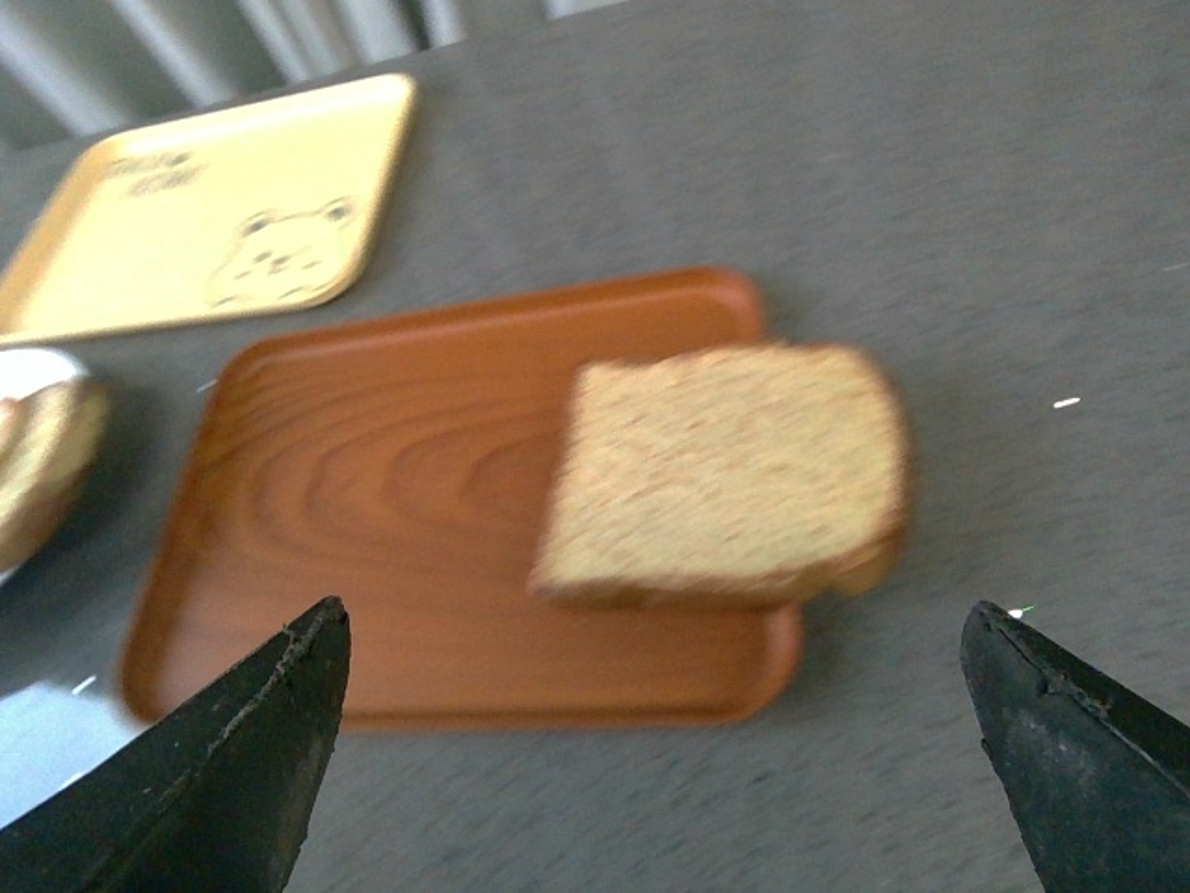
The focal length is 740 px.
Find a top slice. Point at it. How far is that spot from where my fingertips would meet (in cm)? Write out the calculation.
Where the fingertips would meet: pixel (653, 622), depth ≈ 10.0 cm
Top slice: pixel (733, 475), depth ≈ 28.9 cm
Forward = object depth − fingertip depth = 28.9 − 10.0 = 18.9 cm
Right of the fingertips ≈ 4.6 cm
Down from the fingertips ≈ -1.5 cm
Straight-line distance = √(forward² + right² + down²) = √(18.9² + 4.6² + (-1.5)²) = 19.5 cm
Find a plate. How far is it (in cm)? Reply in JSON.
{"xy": [369, 469], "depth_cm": 37.2}
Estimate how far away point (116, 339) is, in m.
0.489
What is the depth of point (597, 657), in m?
0.296
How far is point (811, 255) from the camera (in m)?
0.374
